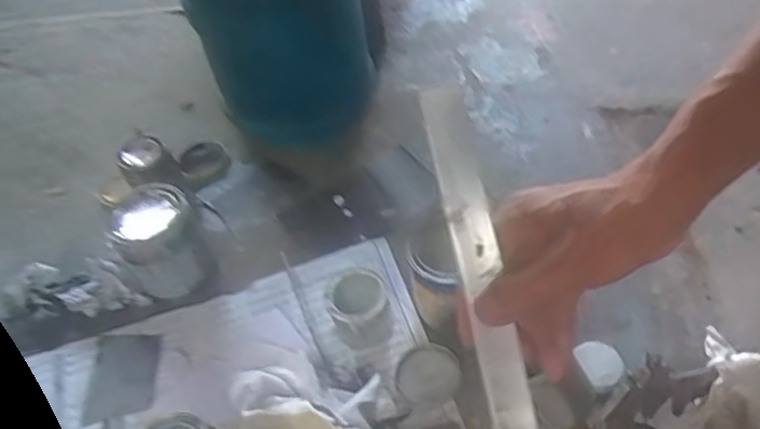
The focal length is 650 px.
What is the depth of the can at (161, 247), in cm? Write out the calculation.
Endpoints: (128, 193), (198, 286)
Actual size ≈ 15.3 cm
Apparent size = √((198 − 128)² + (286 − 193)²) = 116 px
Distance from the camera = focal length × actual size ÷ apparent size = 650 × 15.3 ÷ 116 = 85.7 cm
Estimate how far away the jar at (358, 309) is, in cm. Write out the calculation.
Endpoints: (358, 268), (358, 350)
Actual size ≈ 10.0 cm
Apparent size = 350 − 268 = 82 px
Distance from the camera = focal length × actual size ÷ apparent size = 650 × 10.0 ÷ 82 = 79.3 cm
